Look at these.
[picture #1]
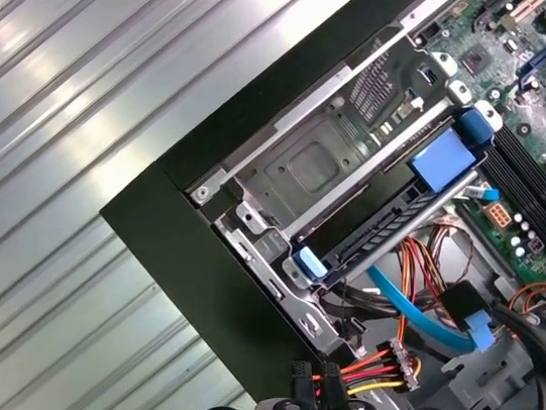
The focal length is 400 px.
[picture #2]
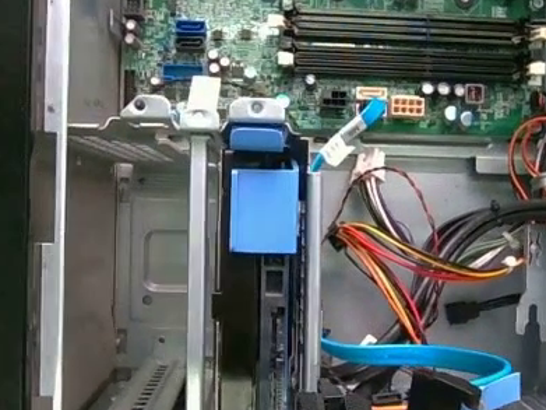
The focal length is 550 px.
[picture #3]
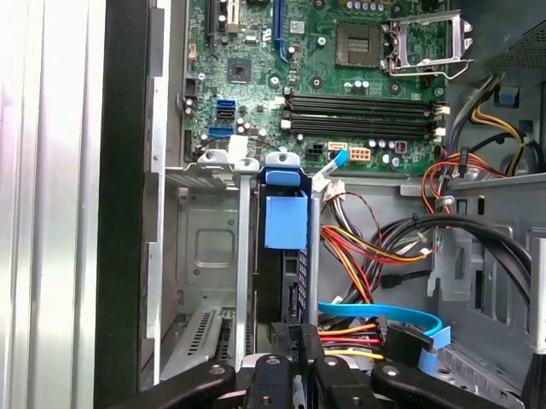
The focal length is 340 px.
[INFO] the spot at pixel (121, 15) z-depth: 148 millimetres.
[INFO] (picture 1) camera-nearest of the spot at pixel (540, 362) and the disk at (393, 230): The disk at (393, 230).
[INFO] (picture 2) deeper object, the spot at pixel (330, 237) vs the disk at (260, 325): The spot at pixel (330, 237).
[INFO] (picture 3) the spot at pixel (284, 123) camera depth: 289 millimetres.
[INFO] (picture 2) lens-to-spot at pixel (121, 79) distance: 316 millimetres.
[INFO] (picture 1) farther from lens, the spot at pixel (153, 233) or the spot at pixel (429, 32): The spot at pixel (429, 32).
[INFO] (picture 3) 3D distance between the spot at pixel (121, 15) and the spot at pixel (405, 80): 261 millimetres.
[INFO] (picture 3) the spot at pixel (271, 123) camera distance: 309 millimetres.
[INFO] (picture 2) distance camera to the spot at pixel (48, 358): 163 millimetres.
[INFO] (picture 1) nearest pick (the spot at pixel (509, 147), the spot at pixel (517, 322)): The spot at pixel (517, 322).
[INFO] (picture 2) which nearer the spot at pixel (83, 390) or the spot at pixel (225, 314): The spot at pixel (225, 314).
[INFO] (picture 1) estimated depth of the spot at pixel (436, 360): 334 millimetres.
